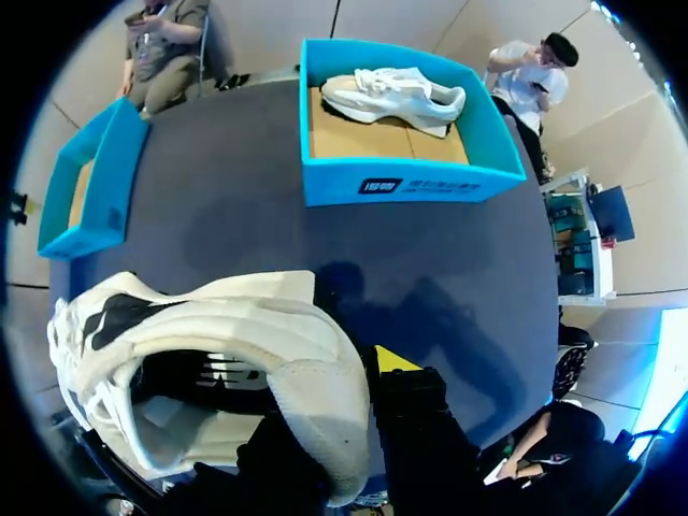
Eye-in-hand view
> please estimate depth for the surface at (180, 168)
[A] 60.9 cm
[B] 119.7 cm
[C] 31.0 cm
[C] 31.0 cm
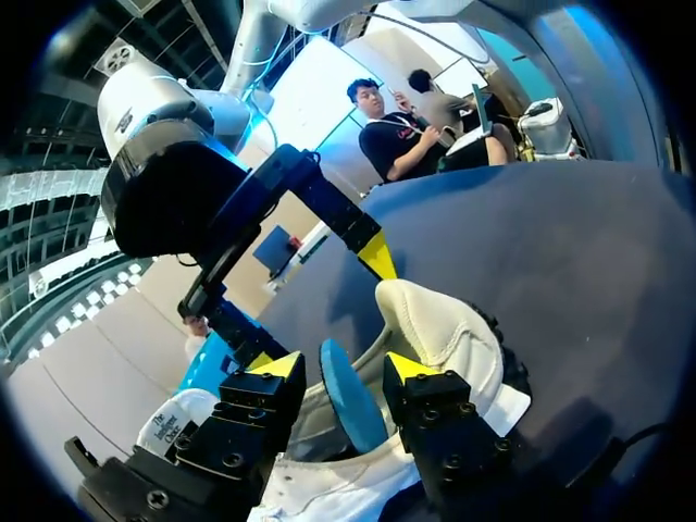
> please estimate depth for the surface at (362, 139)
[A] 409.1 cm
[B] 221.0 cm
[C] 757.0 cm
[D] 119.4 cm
[D] 119.4 cm
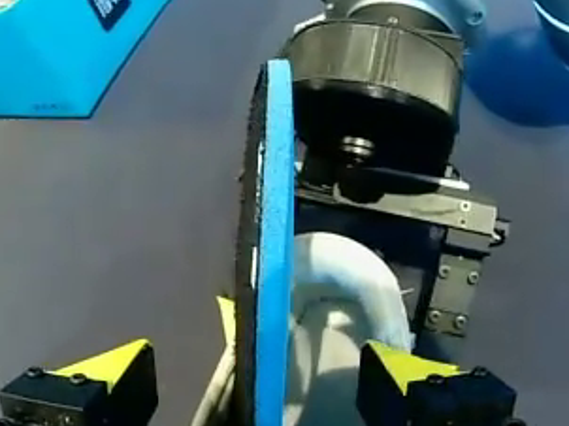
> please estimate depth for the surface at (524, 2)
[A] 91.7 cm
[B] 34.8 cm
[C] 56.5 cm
[B] 34.8 cm
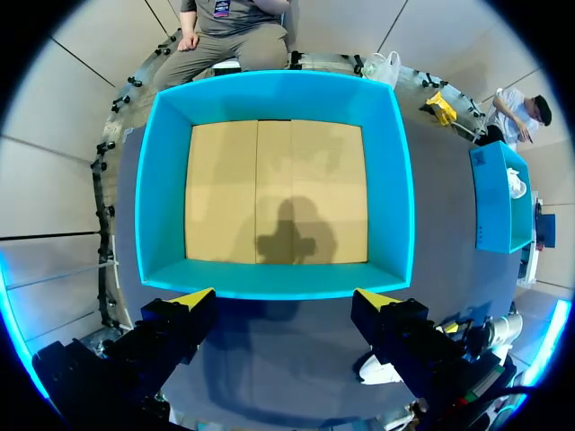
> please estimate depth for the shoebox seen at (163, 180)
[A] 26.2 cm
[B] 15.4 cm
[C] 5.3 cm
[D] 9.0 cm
[A] 26.2 cm
